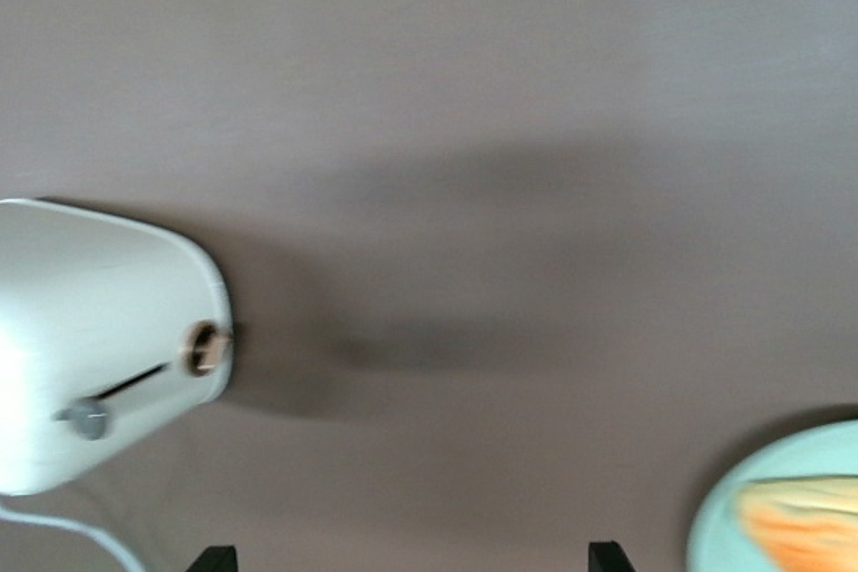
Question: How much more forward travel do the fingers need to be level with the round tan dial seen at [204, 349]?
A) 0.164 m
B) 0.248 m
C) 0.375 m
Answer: B) 0.248 m

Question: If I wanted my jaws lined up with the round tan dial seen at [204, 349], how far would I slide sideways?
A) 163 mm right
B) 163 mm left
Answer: B) 163 mm left

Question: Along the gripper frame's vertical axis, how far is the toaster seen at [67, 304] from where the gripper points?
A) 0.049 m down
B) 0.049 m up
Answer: B) 0.049 m up

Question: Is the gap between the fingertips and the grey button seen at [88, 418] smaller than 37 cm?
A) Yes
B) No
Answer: A) Yes

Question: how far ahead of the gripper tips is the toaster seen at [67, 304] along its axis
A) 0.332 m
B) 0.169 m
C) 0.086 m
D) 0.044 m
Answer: B) 0.169 m

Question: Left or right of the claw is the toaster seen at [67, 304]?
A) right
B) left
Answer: B) left

